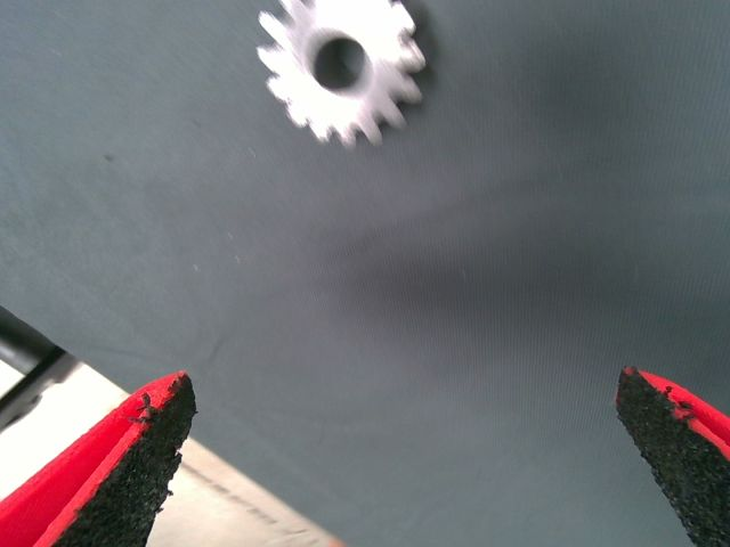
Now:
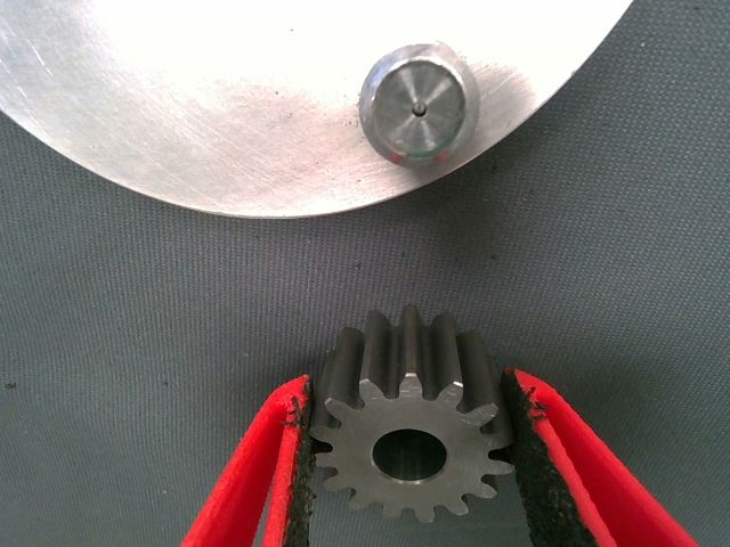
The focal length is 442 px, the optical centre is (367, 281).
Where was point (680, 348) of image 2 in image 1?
out of view
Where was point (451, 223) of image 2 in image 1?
out of view
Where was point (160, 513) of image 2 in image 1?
[219, 272]
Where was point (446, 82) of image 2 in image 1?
out of view
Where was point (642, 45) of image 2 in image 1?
out of view
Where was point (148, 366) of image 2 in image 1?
[160, 124]
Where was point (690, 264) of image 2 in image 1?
out of view
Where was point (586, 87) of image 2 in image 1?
out of view
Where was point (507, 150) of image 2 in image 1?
out of view
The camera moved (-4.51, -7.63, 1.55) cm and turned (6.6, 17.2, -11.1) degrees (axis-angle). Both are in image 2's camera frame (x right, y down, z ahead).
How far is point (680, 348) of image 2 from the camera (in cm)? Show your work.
Same point in image 1: out of view, so can't triangulate
Depth ≈ 9.8 cm
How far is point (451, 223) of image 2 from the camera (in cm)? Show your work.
Same point in image 1: out of view, so can't triangulate
Depth ≈ 8.9 cm
